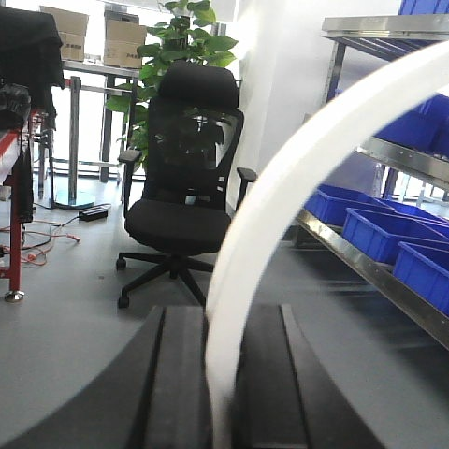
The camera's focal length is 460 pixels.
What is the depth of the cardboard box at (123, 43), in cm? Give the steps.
Real size ~ 26.4 cm
Opposite edges: (120, 66), (127, 22)
Apparent size = sqrt((127 - 120)**2 + (66 - 22)**2) = 45 px
Distance = focal length * real size / apparent size = 460 * 26.4 / 45 = 269.9 cm
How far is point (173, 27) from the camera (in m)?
2.911
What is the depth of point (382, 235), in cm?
204.9
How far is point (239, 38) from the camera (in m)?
3.185
